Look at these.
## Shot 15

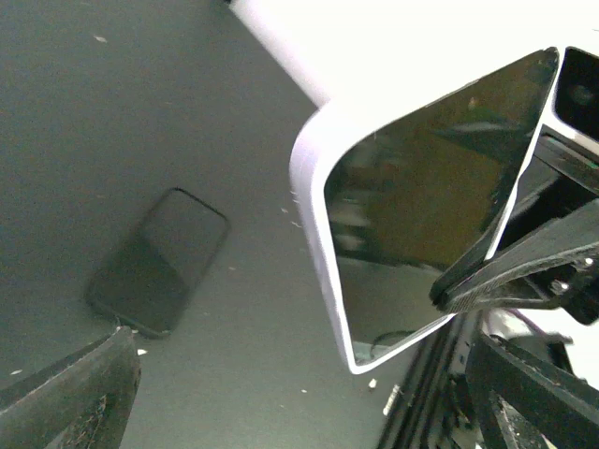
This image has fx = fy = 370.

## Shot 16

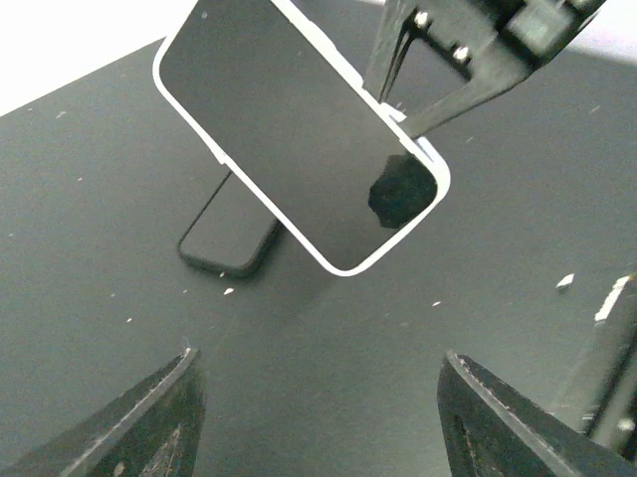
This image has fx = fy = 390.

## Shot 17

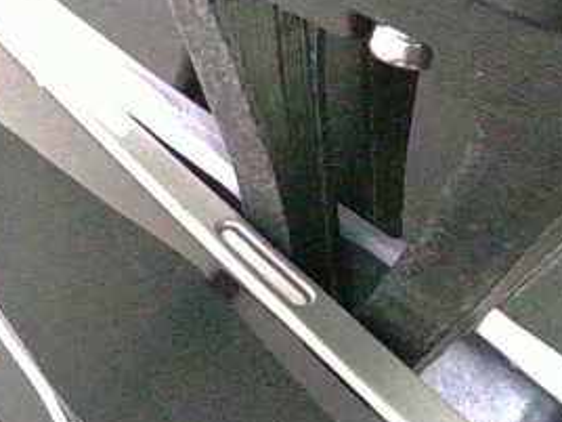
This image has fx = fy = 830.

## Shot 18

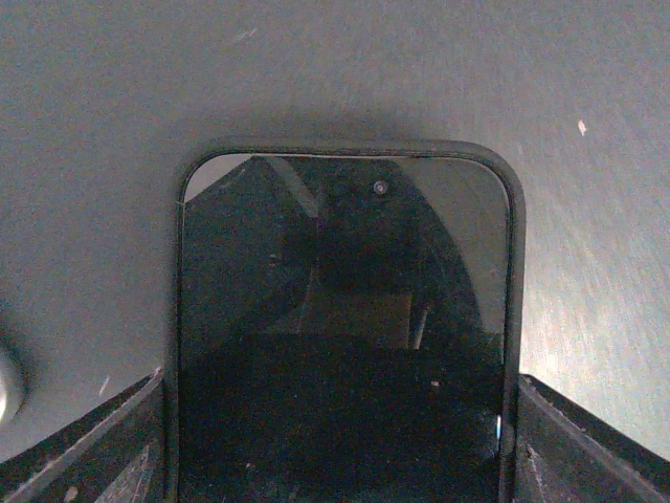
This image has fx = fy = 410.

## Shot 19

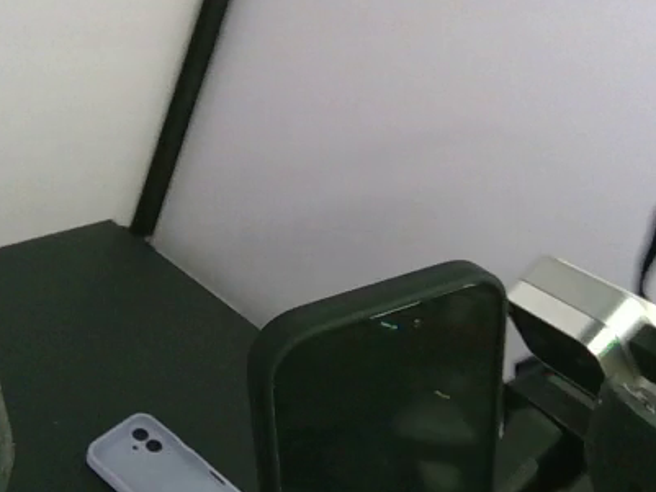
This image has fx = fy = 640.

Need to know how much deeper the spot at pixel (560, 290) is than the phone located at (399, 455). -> 1.6 inches
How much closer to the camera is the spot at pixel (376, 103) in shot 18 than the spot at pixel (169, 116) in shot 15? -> 13.4 inches
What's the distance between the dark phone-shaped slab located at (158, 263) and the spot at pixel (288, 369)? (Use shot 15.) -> 6.4 inches
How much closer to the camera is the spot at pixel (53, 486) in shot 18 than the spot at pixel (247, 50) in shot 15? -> 22.5 inches
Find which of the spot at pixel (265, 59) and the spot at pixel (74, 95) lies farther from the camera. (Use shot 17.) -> the spot at pixel (74, 95)
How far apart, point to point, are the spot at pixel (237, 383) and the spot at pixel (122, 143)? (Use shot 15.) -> 10.6 inches
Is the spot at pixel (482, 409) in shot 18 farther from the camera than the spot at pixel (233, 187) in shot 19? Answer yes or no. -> no
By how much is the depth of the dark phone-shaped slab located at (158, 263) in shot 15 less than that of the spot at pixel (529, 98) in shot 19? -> 12.4 inches
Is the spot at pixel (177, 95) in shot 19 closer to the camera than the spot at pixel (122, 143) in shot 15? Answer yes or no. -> no
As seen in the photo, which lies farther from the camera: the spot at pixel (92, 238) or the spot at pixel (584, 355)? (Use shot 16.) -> the spot at pixel (92, 238)
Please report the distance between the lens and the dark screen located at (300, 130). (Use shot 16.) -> 7.3 inches
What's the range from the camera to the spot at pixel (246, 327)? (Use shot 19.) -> 32.0 inches
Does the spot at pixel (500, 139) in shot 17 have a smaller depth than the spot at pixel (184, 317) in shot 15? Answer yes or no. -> yes
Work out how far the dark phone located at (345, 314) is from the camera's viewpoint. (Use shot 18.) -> 3.3 inches
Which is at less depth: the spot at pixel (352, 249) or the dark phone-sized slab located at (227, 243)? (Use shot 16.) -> the spot at pixel (352, 249)
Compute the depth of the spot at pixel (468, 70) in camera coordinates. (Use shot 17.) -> 2.6 inches
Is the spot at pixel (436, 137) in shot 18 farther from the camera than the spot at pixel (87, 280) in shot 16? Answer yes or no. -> no
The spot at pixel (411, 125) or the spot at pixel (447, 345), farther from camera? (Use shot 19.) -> the spot at pixel (411, 125)
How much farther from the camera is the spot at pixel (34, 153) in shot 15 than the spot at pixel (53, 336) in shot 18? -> 8.5 inches
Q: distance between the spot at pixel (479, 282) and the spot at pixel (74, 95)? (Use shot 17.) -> 2.8 inches
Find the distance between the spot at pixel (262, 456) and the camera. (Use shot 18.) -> 3.3 inches
